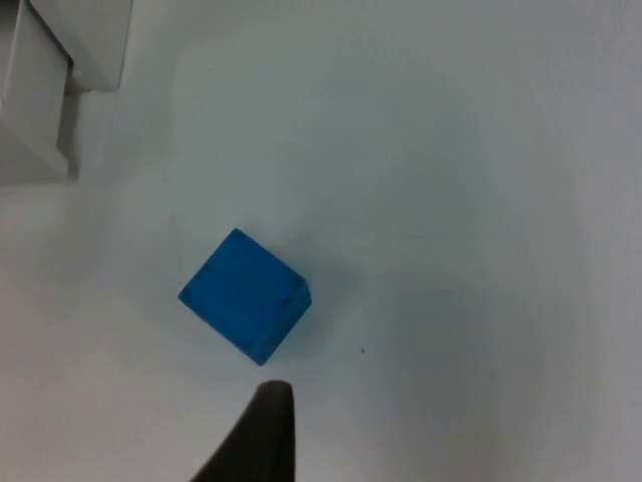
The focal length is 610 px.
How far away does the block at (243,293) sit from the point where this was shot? 32.2 centimeters
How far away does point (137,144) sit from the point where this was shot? 41.9 centimeters
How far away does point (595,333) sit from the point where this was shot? 35.7 centimeters
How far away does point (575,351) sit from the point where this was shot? 35.4 centimeters
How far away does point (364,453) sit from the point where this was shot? 34.4 centimeters
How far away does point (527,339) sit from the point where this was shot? 35.8 centimeters
